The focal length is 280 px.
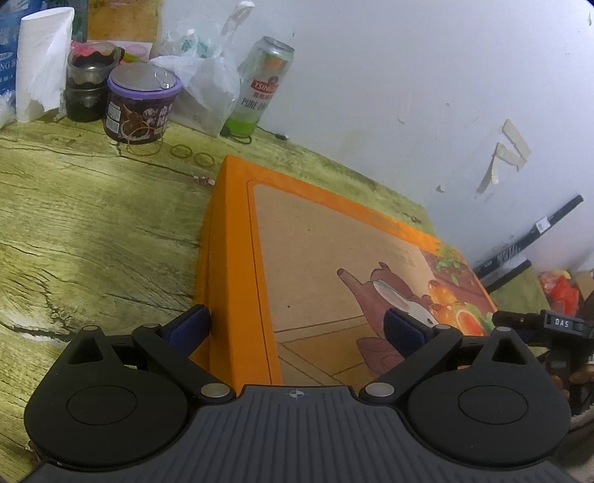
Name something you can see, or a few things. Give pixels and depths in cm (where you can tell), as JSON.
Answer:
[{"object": "paper roll", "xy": [43, 63]}, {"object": "dark jar", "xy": [91, 80], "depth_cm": 22.9}, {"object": "green wood-pattern table", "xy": [82, 208], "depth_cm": 21.4}, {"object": "white plastic bag", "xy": [208, 82], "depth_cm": 30.2}, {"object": "green beer can", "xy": [262, 86], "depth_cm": 34.6}, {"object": "purple-lidded cup", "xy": [141, 104], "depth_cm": 25.6}]

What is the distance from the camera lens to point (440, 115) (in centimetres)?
45.0

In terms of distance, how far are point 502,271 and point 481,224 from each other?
0.860ft

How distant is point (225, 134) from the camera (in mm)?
396

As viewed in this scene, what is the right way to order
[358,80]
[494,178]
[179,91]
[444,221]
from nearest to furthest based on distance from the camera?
[179,91] < [358,80] < [494,178] < [444,221]

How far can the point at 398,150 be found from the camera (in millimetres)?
516

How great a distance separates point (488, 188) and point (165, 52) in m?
0.770

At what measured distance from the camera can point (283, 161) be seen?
43.8cm

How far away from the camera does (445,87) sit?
40.3 cm

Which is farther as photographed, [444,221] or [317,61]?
[444,221]

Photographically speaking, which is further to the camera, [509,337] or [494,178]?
[494,178]

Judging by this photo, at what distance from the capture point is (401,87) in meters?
0.410

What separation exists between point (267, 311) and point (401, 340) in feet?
0.218

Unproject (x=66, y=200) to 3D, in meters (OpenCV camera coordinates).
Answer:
(-0.233, -0.043, 0.206)

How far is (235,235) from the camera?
0.510ft

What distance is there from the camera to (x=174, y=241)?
0.254 m

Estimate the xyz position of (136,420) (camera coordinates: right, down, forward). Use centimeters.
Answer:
(-3.5, 3.9, 4.4)

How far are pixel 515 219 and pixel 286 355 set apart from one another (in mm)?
927
